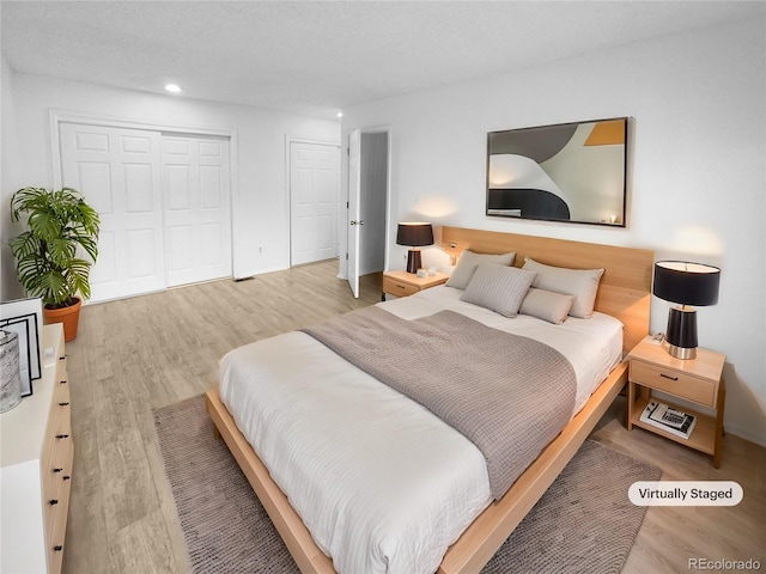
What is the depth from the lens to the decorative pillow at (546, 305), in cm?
290.1
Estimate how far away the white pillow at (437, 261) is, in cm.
447.3
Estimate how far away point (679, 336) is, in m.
2.47
